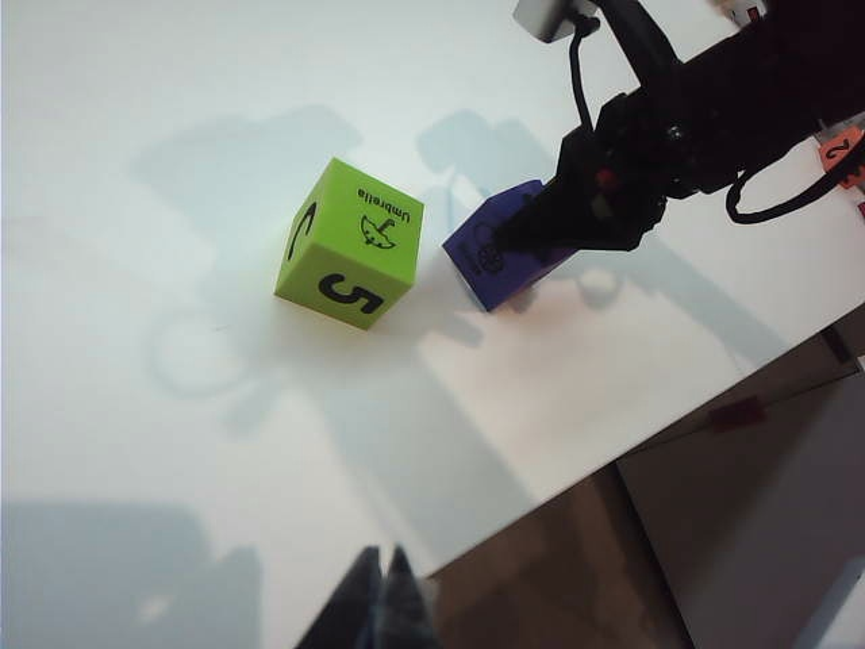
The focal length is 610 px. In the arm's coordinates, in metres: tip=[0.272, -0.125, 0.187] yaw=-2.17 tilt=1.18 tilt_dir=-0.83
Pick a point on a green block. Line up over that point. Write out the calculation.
Green block: at (349, 260)
Spot straight below the gripper: below the picture
Offset right in the picture ≈ 0.020 m
Offset up in the picture ≈ 0.149 m
Picture right, in the arm's axes = (cos(yaw), sin(yaw)) = (cos(-2.17), sin(-2.17)) = (-0.564, -0.826)
Picture up, in the arm's axes = (-sin(yaw), cos(yaw)) = (0.826, -0.564)
Move = offset right × picture right + offset up × picture up = 0.020 × (-0.564, -0.826) + 0.149 × (0.826, -0.564) = (0.112, -0.101) m
New position = tip + move = (0.272, -0.125) + (0.112, -0.101) = (0.384, -0.226) m
Length of the move = √(0.112² + (-0.101)²) = 0.151 m
Lined up before moving (within 0.02 m)? 0.151 ≥ 0.02, so no
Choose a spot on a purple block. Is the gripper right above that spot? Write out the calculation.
Purple block: at (496, 276)
Spot straight below the gripper: below the picture
Offset right in the picture ≈ 0.118 m
Offset up in the picture ≈ 0.204 m
Picture right, in the arm's axes = (cos(yaw), sin(yaw)) = (cos(-2.17), sin(-2.17)) = (-0.564, -0.826)
Picture up, in the arm's axes = (-sin(yaw), cos(yaw)) = (0.826, -0.564)
Move = offset right × picture right + offset up × picture up = 0.118 × (-0.564, -0.826) + 0.204 × (0.826, -0.564) = (0.102, -0.213) m
New position = tip + move = (0.272, -0.125) + (0.102, -0.213) = (0.374, -0.338) m
Length of the move = √(0.102² + (-0.213)²) = 0.236 m
Lined up (within 0.02 m)? 0.236 ≥ 0.02, so no
